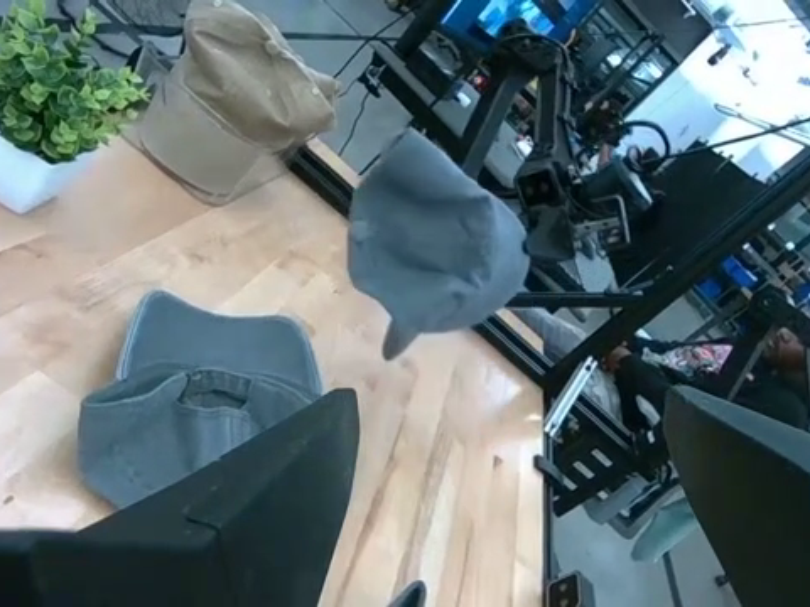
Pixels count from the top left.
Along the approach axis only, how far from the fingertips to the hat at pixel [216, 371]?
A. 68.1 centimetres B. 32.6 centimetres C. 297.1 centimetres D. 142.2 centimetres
B
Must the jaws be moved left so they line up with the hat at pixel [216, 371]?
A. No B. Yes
B
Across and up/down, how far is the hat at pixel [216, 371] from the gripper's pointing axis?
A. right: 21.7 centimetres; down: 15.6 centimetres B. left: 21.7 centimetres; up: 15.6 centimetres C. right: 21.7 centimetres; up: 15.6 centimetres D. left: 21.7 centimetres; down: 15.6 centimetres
D
